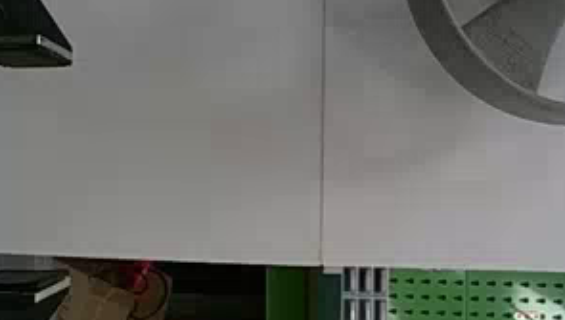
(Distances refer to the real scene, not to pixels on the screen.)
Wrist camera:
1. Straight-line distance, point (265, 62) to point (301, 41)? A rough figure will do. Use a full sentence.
The vector from point (265, 62) to point (301, 41) has a length of 45 millimeters.
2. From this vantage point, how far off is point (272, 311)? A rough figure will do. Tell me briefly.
From the lens, point (272, 311) is about 585 millimeters away.
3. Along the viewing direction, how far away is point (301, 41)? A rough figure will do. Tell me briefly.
Along the camera's viewing axis, point (301, 41) is 447 millimeters out.
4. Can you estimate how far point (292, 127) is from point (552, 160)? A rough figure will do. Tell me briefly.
Straight-line distance, point (552, 160) to point (292, 127): 272 millimeters.
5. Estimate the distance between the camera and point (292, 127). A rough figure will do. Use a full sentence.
Seen from the camera, point (292, 127) lies at a depth of 449 millimeters.
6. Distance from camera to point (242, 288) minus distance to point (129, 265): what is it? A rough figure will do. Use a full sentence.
The front-to-back separation from point (129, 265) back to point (242, 288) is 446 millimeters.
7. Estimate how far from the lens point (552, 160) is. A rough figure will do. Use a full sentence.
From the viewpoint of this photo, point (552, 160) is 448 millimeters away.
